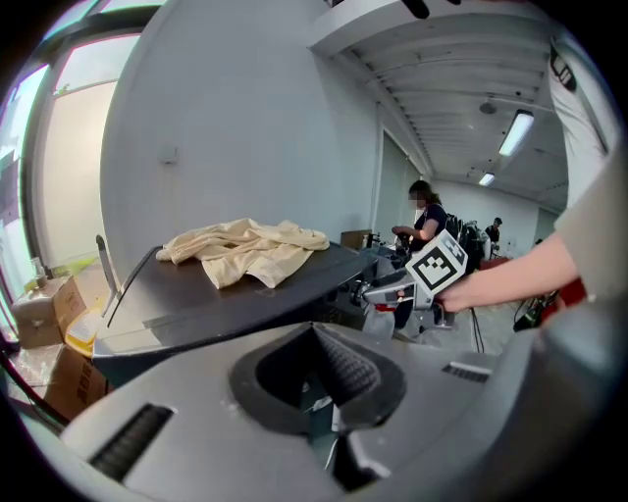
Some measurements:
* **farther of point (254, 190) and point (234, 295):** Point (254, 190).
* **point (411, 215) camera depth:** 356.4 centimeters.
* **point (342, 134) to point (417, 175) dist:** 356.0 centimeters.
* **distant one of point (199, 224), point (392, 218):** Point (392, 218).
